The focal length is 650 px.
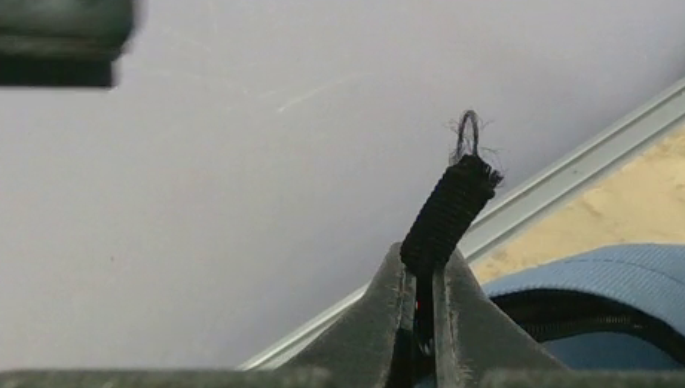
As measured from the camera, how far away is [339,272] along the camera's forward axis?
489mm

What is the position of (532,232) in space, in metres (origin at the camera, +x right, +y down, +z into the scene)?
(0.122, 0.025, 0.399)

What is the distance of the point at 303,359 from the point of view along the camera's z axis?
85 mm

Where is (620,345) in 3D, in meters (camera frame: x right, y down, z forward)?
(0.079, 0.043, 0.175)

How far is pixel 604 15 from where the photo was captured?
471 mm

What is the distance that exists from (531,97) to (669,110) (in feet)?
0.35

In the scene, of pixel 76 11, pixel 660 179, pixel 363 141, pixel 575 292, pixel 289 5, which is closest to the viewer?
pixel 76 11

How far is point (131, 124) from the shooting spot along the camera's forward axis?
1.376 ft

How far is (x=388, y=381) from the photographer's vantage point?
7.1cm

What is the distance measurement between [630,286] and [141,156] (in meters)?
0.33

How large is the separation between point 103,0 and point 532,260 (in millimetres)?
332

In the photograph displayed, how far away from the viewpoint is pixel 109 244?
0.44 metres

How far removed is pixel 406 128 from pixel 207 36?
0.483ft

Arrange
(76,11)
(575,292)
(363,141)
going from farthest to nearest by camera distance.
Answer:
1. (363,141)
2. (575,292)
3. (76,11)

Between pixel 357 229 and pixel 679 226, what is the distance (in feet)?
0.74

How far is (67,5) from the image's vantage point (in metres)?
0.08

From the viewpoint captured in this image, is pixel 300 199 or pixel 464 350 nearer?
pixel 464 350

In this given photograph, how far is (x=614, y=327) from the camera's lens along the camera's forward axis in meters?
0.17

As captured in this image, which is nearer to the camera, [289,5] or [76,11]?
[76,11]

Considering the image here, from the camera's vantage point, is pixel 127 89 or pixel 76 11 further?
pixel 127 89

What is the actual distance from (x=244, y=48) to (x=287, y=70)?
3.0cm

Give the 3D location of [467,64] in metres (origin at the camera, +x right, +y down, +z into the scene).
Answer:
(0.091, -0.093, 0.457)

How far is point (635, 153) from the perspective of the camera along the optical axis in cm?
44.1
